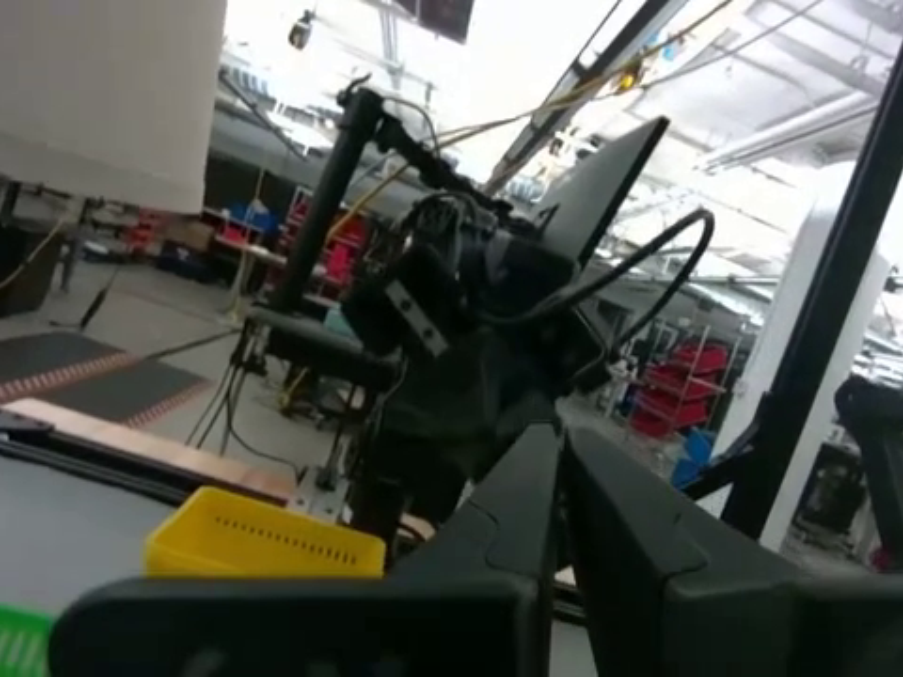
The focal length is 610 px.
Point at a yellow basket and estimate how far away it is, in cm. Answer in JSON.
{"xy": [226, 536], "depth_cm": 47.8}
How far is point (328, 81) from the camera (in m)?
4.87
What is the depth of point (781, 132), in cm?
378.6
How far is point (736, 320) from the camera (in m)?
4.94
